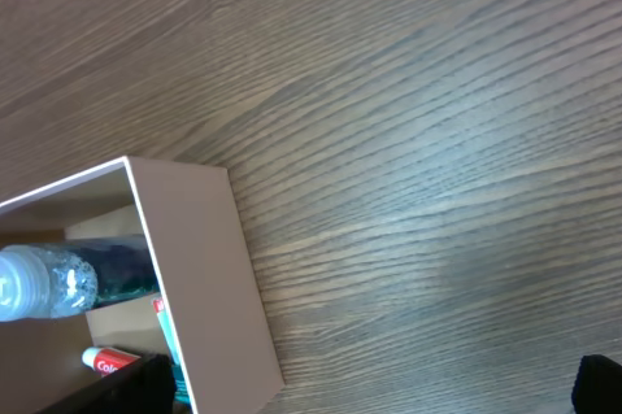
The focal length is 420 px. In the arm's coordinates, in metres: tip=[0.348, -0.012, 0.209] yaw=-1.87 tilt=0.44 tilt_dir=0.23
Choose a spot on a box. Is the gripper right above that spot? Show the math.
Box: pixel (161, 200)
Going straight down, the gripper lands at: (438, 257)
Error right in the picture: about -0.167 m
Error up in the picture: about 0.040 m
Picture right, in the arm's axes = (cos(yaw), sin(yaw)) = (cos(-1.87), sin(-1.87)) = (-0.295, -0.956)
Picture up, in the arm's axes = (-sin(yaw), cos(yaw)) = (0.956, -0.295)
Move = error right * picture right + error up * picture up = -0.167 * (-0.295, -0.956) + 0.040 * (0.956, -0.295) = (0.088, 0.148) m
Target = tip + move = (0.348, -0.012) + (0.088, 0.148) = (0.436, 0.136) m
Length of the move = sqrt(0.088^2 + 0.148^2) = 0.172 m
Lined up (within 0.02 m)? 0.172 >= 0.02, so no
